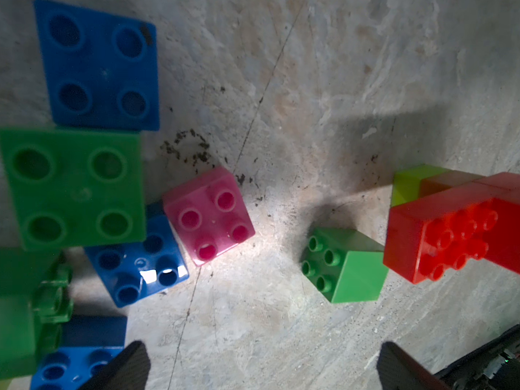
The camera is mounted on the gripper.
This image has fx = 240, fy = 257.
In the gripper's forward direction, the gap from the tips to the blue brick at (x=135, y=263) measures 0.019 m.
Along the gripper's pointing direction, the loose pink brick at (x=208, y=216) lies ahead of the fingertips by 0.034 m.
The gap between the jaw tips and the green brick at (x=32, y=200) is about 0.087 m.
The gap from the gripper tips to the loose lego at (x=74, y=185) is around 0.082 m.
